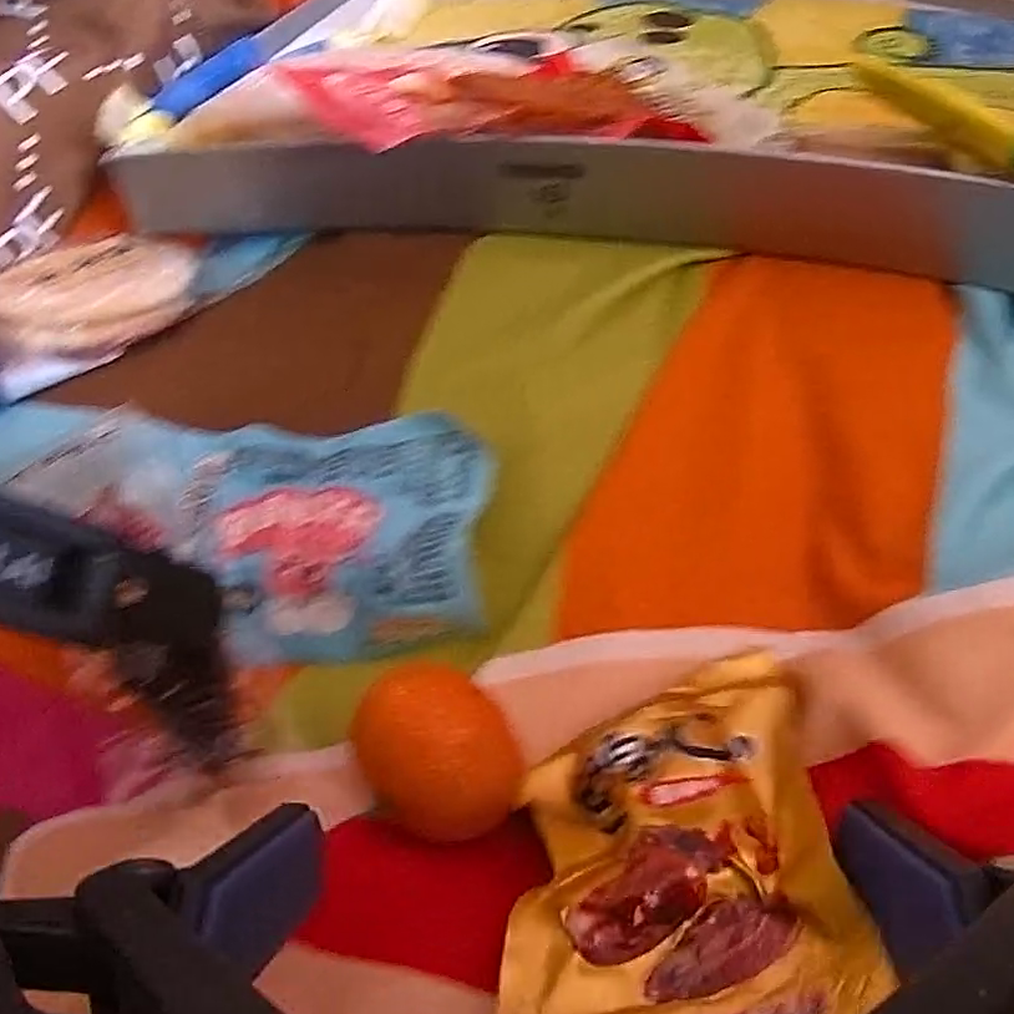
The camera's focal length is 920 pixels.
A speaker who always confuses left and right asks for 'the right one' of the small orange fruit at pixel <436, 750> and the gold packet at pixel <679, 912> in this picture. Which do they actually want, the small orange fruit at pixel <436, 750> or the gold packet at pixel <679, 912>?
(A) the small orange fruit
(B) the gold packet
(A)
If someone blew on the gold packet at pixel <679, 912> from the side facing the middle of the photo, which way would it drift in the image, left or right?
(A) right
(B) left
(A)
